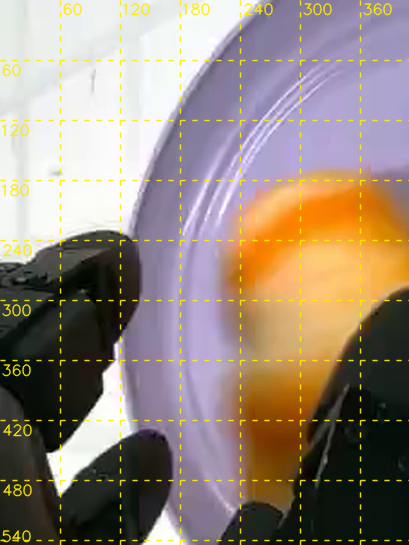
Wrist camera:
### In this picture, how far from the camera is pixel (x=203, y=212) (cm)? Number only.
25.6

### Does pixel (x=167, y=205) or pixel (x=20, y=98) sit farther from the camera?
pixel (x=20, y=98)

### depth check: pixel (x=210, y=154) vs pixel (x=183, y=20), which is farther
pixel (x=183, y=20)

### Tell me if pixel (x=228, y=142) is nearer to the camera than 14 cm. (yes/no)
No.

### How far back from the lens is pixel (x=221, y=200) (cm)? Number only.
25.2

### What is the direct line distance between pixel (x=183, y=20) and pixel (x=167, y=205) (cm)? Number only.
9.1

